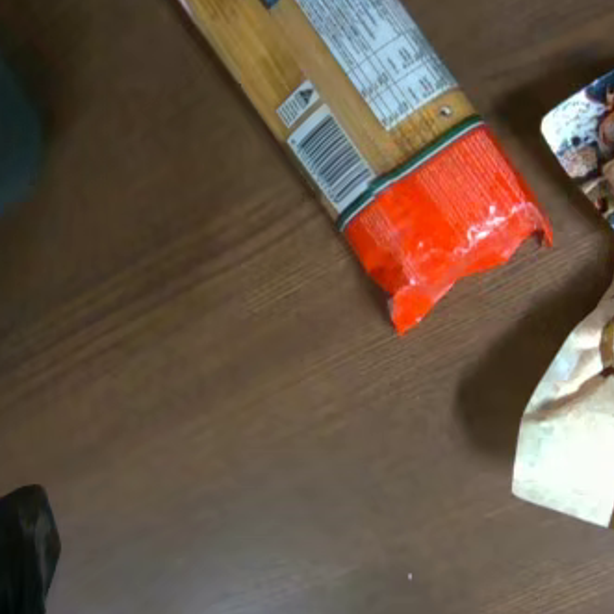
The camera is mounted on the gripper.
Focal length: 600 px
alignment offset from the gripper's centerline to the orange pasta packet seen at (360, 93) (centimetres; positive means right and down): [0.1, -4.2]
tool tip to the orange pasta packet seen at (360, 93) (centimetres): 21.9
